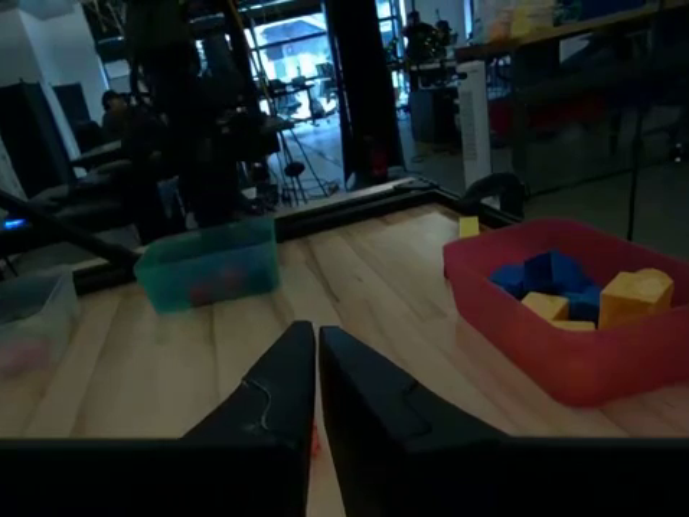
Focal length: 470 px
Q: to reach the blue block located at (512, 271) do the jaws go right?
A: yes
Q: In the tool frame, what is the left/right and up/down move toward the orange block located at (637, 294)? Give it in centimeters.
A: right: 23.2 centimeters; down: 7.4 centimeters
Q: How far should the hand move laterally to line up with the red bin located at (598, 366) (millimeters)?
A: right: 196 millimeters
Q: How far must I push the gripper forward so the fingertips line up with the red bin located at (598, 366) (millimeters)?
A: 159 millimeters
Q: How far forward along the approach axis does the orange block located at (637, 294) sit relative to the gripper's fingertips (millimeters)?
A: 189 millimeters
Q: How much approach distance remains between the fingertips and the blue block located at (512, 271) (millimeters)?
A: 318 millimeters
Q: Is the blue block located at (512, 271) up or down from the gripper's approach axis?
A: down
